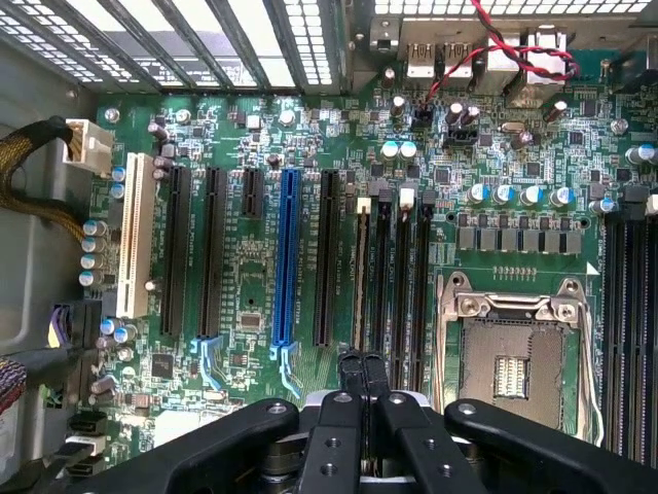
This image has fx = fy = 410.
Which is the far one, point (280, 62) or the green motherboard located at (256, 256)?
the green motherboard located at (256, 256)
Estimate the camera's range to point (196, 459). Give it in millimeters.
approximately 81 millimeters
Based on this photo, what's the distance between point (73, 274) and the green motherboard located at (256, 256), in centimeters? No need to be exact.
approximately 10 centimeters
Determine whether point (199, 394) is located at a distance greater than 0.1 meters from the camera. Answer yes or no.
yes
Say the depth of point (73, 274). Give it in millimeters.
approximately 222 millimeters
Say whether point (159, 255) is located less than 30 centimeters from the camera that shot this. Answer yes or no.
yes
